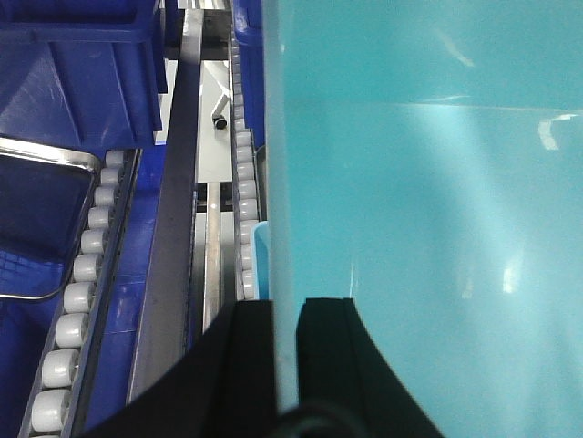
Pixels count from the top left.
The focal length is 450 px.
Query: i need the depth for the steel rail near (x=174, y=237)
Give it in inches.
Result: That's 18.2 inches.
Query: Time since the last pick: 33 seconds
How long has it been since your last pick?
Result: It has been 33 seconds since the last pick.
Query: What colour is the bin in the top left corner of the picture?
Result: Dark blue
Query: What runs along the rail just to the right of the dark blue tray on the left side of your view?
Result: A row of white rollers
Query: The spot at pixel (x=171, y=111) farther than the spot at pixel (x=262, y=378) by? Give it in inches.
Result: By about 21.2 inches.
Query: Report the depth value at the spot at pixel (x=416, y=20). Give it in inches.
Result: 9.1 inches or so.
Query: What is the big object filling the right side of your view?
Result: It is a smooth, shiny plastic container, seen from very close up.
